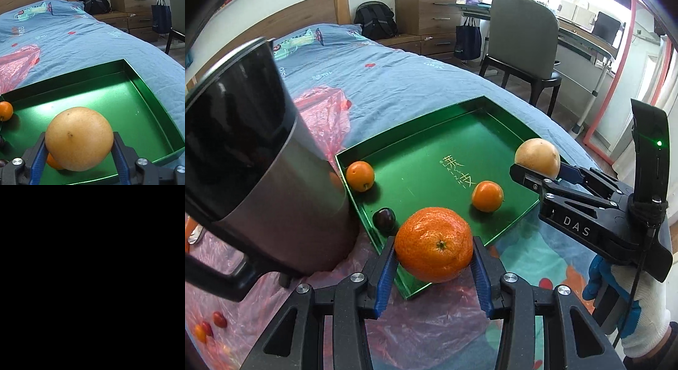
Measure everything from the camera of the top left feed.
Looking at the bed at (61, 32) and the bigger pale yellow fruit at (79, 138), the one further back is the bed.
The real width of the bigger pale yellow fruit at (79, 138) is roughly 2.0 inches.
